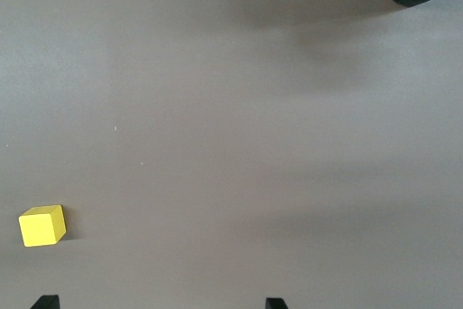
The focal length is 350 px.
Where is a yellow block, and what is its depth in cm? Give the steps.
Position in the image: (43, 228)
Opposite edges: (20, 228), (64, 223)
Size in the image = √((64 - 20)² + (228 - 223)²) = 44 px
Real size ≈ 6.4 cm
Depth = focal length · real size / size in the image = 350 · 6.4 / 44 = 50.9 cm
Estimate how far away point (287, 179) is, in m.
0.556
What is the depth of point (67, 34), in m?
0.511
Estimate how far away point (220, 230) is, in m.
0.574
